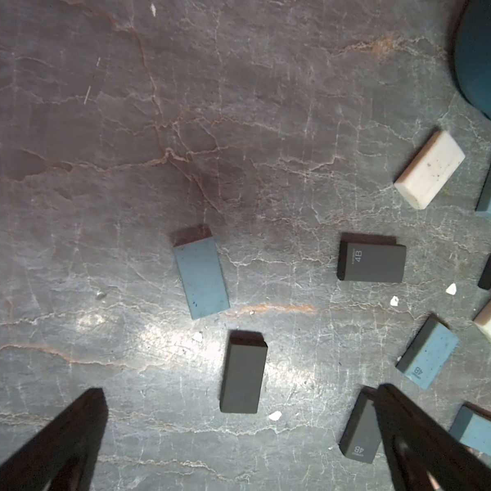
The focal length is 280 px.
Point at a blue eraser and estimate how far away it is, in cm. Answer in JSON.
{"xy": [432, 346], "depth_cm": 20.1}
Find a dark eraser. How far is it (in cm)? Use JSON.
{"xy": [367, 261], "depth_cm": 18.4}
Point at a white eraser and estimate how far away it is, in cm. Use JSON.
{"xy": [432, 167], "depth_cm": 18.3}
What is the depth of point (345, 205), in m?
0.187
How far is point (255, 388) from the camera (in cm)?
18.2
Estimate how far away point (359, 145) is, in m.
0.183
